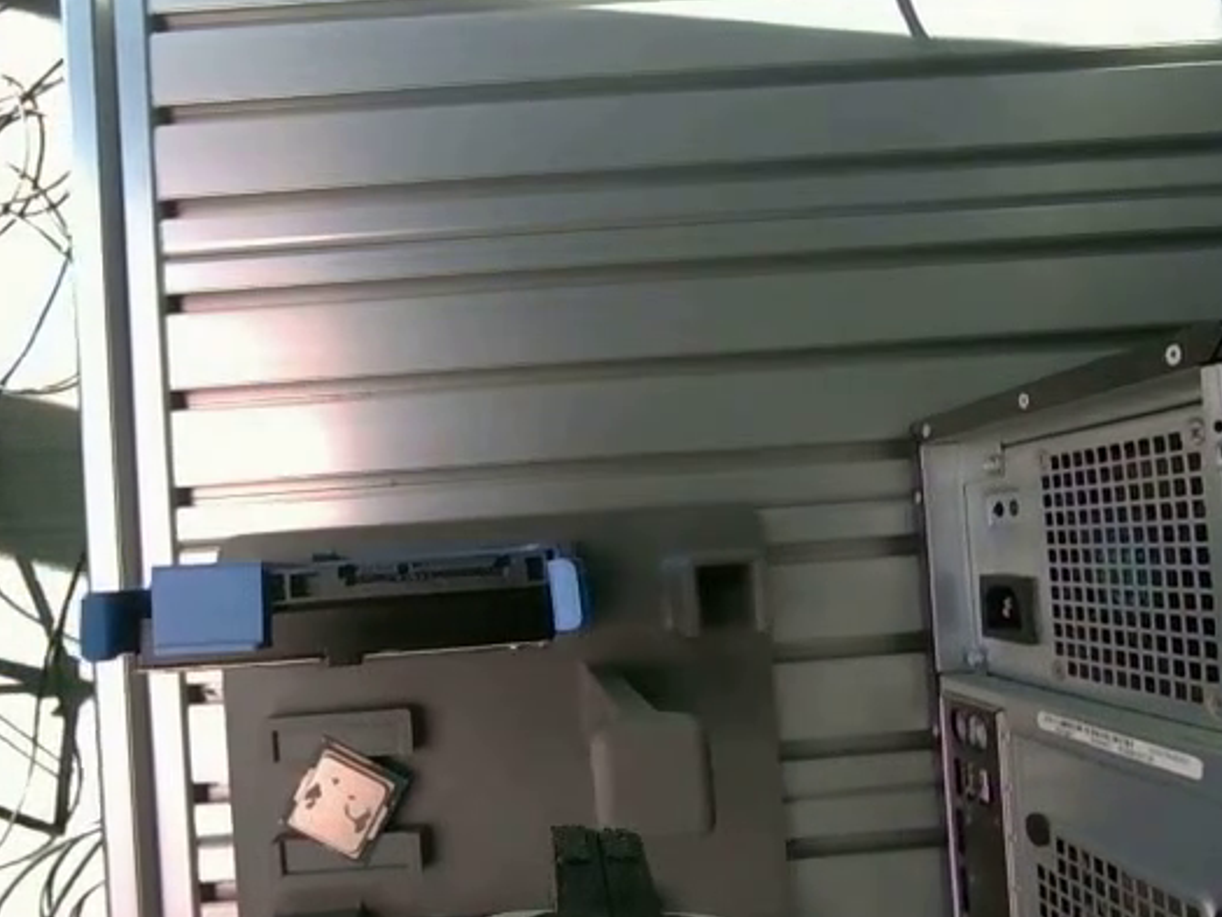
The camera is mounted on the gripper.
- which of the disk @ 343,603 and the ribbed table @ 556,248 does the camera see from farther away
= ribbed table
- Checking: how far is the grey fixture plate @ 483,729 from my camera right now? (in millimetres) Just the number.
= 364
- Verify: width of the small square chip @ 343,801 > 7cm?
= No
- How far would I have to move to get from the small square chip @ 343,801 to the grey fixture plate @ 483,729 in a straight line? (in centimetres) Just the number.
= 6.0
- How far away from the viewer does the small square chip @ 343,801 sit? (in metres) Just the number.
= 0.350
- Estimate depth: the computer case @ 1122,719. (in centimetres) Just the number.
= 26.1
